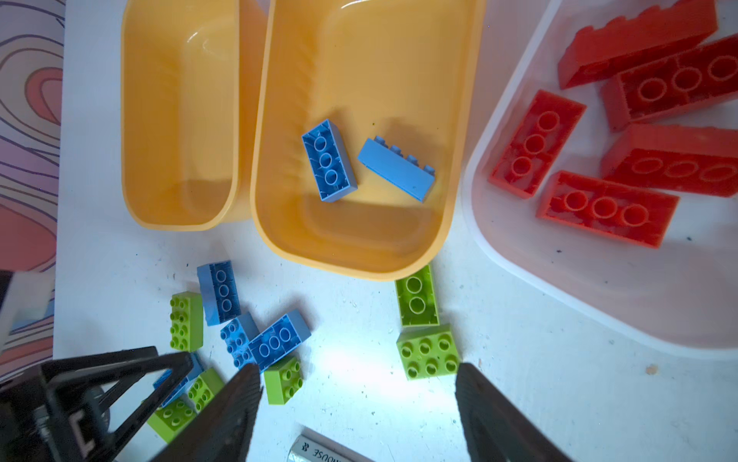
Would moving right or moving left take the gripper toward the white container @ (649,284)?
(A) right (B) left
Answer: (A)
Which sideways direction is away from the orange-yellow tub @ (373,64) for the gripper, left or right?
(A) right (B) left
Answer: (B)
Up or down in the image: which way must the orange-yellow tub @ (373,64) move to reach the white container @ (649,284)?
(A) down (B) up
Answer: (A)
